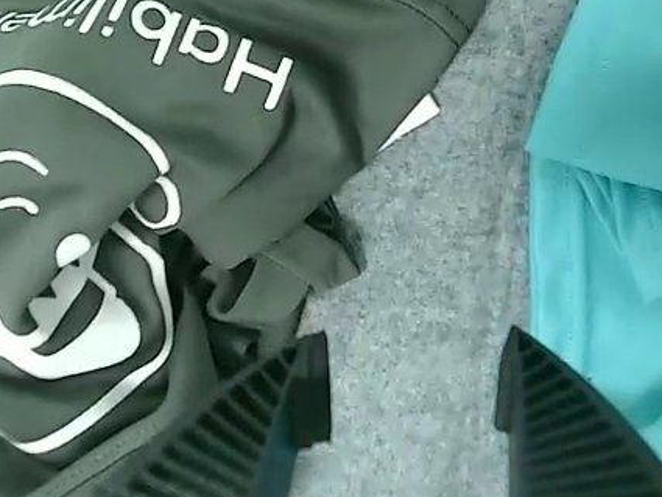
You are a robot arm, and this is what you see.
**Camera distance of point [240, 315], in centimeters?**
Depth: 24.4 centimeters.

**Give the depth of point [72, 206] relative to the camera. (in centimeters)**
Roughly 21.1 centimeters.

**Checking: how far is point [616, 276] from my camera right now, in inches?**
It's about 9.4 inches away.

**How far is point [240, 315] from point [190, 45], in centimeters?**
Close to 9.0 centimeters.

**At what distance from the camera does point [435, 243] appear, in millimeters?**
Approximately 251 millimeters.

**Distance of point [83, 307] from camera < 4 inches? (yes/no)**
no

